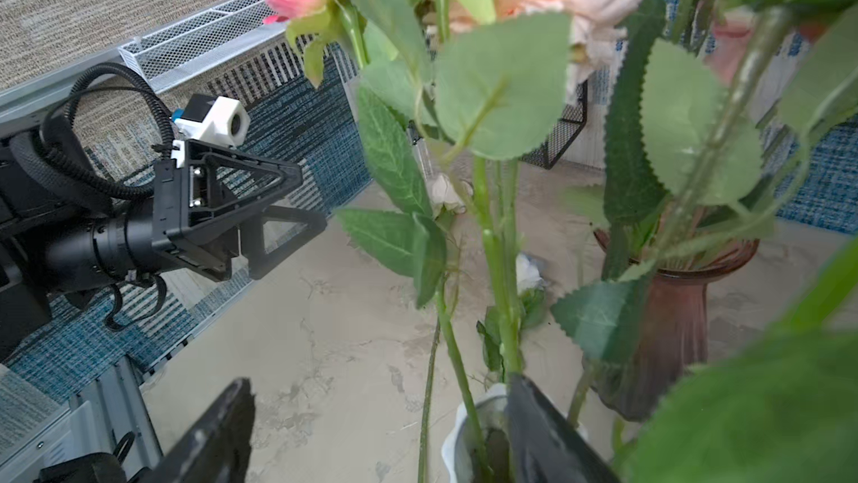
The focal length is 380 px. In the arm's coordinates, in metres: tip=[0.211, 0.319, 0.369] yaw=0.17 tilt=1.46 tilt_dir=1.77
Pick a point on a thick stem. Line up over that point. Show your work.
Thick stem: at (774, 23)
Where the gripper would land: below the picture
Gap right in the picture ≈ 0.120 m
Gap up in the picture ≈ 0.051 m
Picture right, in the arm's axes = (cos(yaw), sin(yaw)) = (cos(0.17), sin(0.17)) = (0.986, 0.169)
Picture up, in the arm's axes = (-sin(yaw), cos(yaw)) = (-0.169, 0.986)
Move = gap right × picture right + gap up × picture up = 0.120 × (0.986, 0.169) + 0.051 × (-0.169, 0.986) = (0.110, 0.071) m
New position = tip + move = (0.211, 0.319) + (0.110, 0.071) = (0.321, 0.390) m
Length of the move = √(0.110² + 0.071²) = 0.131 m
Lined up to begin with (within 0.02 m)? 0.131 ≥ 0.02, so no
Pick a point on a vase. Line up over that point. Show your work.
Vase: at (631, 387)
Where the gripper would land: below the picture
Gap right in the picture ≈ 0.160 m
Gap up in the picture ≈ 0.140 m
Picture right, in the arm's axes = (cos(yaw), sin(yaw)) = (cos(0.17), sin(0.17)) = (0.986, 0.169)
Picture up, in the arm's axes = (-sin(yaw), cos(yaw)) = (-0.169, 0.986)
Move = gap right × picture right + gap up × picture up = 0.160 × (0.986, 0.169) + 0.140 × (-0.169, 0.986) = (0.134, 0.165) m
New position = tip + move = (0.211, 0.319) + (0.134, 0.165) = (0.345, 0.484) m
Length of the move = √(0.134² + 0.165²) = 0.213 m
Lined up to begin with (within 0.02 m)? 0.213 ≥ 0.02, so no
